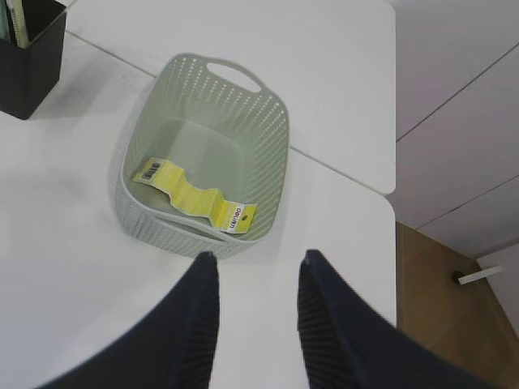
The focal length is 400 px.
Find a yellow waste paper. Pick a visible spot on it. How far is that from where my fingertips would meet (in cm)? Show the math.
Where the fingertips would meet: at (257, 262), depth: about 12.1 cm
Yellow waste paper: at (229, 216), depth: about 45.0 cm
Ahead = object depth - fingertip depth = 45.0 - 12.1 = 32.9 cm
Right of the fingertips: about -3.4 cm
Down from the fingertips: about 1.8 cm
Total distance = sqrt(ahead^2 + right^2 + down^2) = sqrt(32.9^2 + (-3.4)^2 + 1.8^2) = 33.1 cm
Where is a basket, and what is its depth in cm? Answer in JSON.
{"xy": [222, 130], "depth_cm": 51.5}
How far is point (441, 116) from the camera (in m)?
1.182
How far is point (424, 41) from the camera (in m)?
1.014
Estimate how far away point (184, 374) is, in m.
0.069
